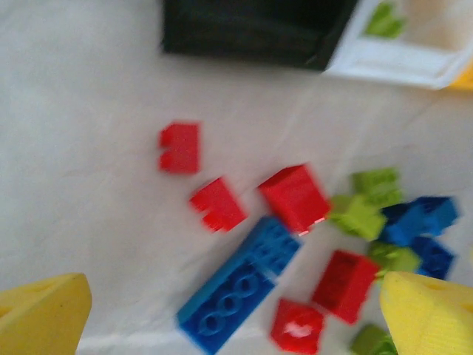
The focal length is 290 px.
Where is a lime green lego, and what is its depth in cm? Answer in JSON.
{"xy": [358, 218], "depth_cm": 21.2}
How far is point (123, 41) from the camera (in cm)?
20.1
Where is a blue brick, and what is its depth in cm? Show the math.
Pixel: (404, 225)
Edges: (400, 245), (404, 203)
Apparent size = √((404 - 400)² + (245 - 203)²) = 42 px
Physical size ≈ 3.5 cm
Depth = focal length · physical size / apparent size = 290 · 3.5 / 42 = 24.2 cm
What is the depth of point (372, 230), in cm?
21.5
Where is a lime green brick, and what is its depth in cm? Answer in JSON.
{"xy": [393, 258], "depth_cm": 22.2}
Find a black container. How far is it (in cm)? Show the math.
Pixel: (286, 32)
Edges: (164, 35), (341, 35)
Apparent size = 341 - 164 = 177 px
Physical size ≈ 11.7 cm
Depth = focal length · physical size / apparent size = 290 · 11.7 / 177 = 19.2 cm
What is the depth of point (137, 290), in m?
0.195
